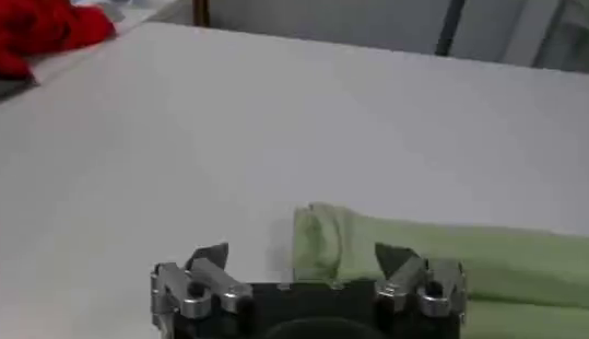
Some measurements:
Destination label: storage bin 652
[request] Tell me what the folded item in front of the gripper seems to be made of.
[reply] It seems to be made of soft fabric.
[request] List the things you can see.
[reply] I can see a black and silver gripper, a light green folded cloth, a white tabletop and some red fabric.
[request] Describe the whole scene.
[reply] A gripper with two metal fingers is held over a plain white surface, close to a folded piece of light green cloth. Some red fabric lies at the upper left. Beyond the far edge of the surface, the background is mostly grey.
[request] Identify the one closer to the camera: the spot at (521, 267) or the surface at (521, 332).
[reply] The surface at (521, 332).
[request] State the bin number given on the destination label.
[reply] The bin number is 652.
